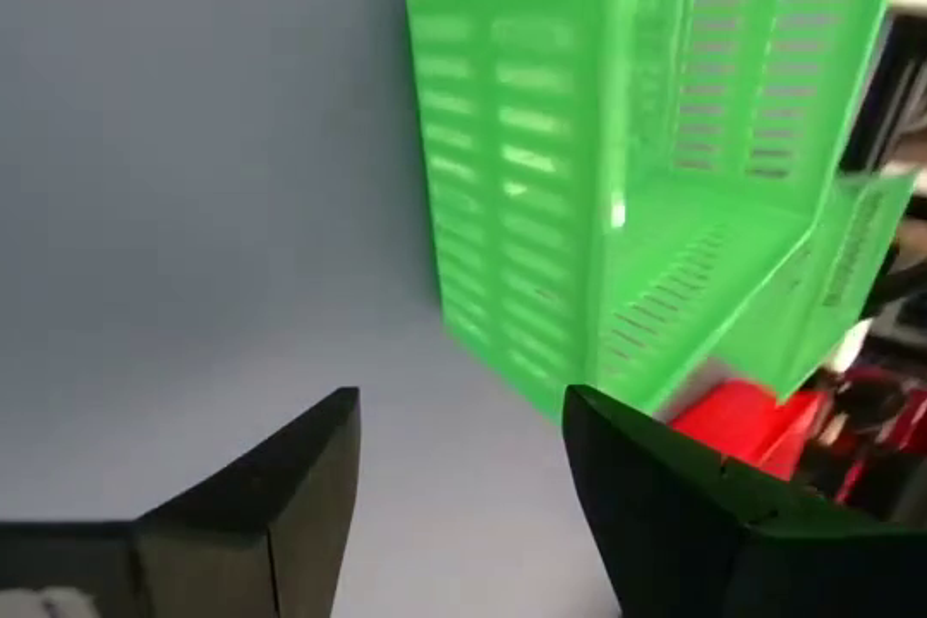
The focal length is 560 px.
hand lined up w/ the green basket at <555, 165> to within 0.86 in?
nope

Along the approach vector, what's the offset from the TCP to the green basket at <555, 165> in inches?
around 1.0 in

